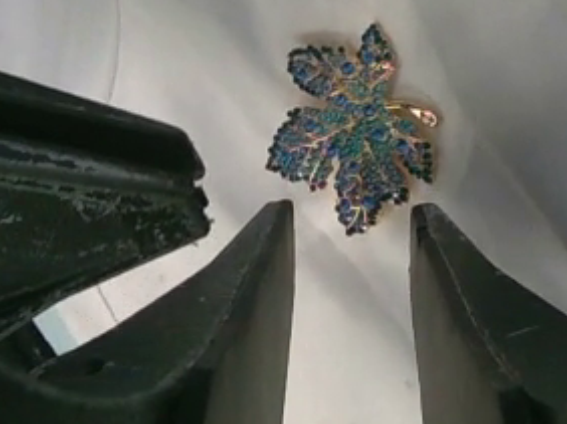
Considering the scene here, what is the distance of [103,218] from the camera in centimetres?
13.0

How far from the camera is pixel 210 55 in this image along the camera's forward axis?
0.189m

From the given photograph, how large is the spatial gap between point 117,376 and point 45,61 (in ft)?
0.651

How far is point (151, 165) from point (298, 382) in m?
0.077

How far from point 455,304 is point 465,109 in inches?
2.07

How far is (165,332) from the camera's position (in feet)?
0.292

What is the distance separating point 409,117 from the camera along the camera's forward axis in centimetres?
14.6

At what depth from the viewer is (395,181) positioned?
153mm

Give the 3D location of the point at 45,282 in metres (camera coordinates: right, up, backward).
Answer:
(-0.039, -0.011, -0.136)

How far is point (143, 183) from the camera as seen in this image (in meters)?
0.132

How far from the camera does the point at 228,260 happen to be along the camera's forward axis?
0.114 meters

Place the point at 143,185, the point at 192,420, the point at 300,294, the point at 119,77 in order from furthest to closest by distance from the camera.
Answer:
the point at 119,77 > the point at 300,294 > the point at 143,185 > the point at 192,420

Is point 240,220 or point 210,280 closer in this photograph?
point 210,280

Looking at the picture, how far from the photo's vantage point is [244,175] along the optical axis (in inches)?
7.46

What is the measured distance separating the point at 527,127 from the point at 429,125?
0.069ft

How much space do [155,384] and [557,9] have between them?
0.085 meters

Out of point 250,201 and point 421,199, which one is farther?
point 250,201

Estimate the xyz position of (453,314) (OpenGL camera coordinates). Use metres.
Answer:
(0.020, -0.012, -0.092)

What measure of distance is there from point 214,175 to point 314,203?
0.038 metres

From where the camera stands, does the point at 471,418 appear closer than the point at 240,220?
Yes

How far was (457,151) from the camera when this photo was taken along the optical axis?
140 millimetres

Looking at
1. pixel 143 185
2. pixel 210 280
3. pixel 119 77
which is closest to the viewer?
pixel 210 280

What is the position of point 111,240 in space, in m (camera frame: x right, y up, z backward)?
(-0.028, -0.004, -0.134)
